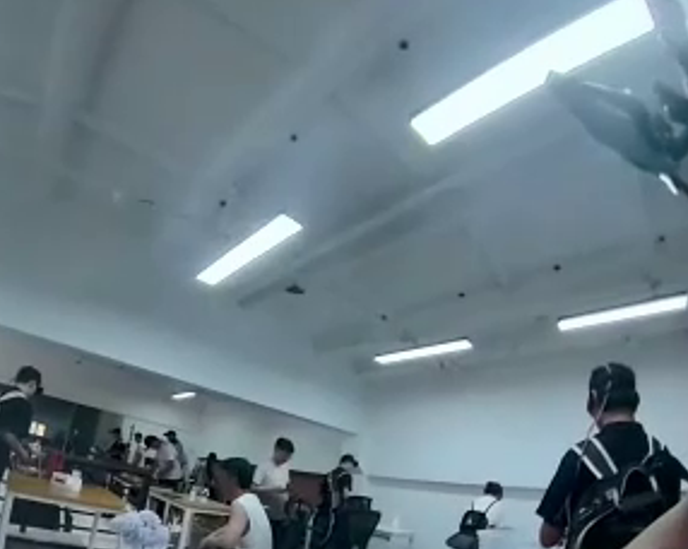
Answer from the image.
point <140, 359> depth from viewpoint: 11.4 feet
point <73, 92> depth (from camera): 8.0 feet
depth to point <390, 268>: 13.8 feet
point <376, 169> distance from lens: 10.7 feet
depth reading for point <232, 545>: 5.4 feet
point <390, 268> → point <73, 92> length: 11.2 feet
